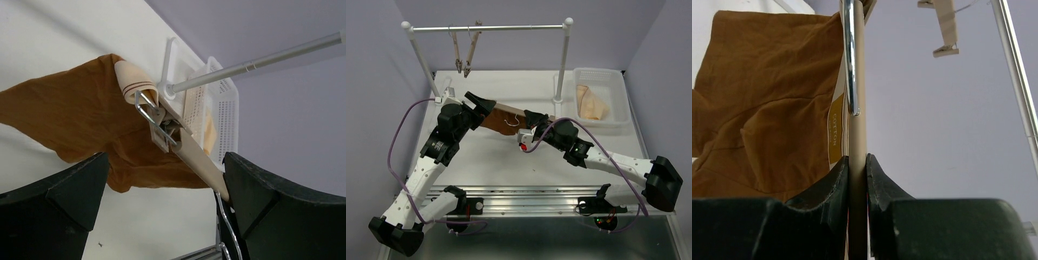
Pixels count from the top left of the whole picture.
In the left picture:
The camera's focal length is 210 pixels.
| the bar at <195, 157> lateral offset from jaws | Right by 2.4 cm. |
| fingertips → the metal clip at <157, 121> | 2.9 cm. |
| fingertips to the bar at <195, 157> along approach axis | 2.0 cm. |
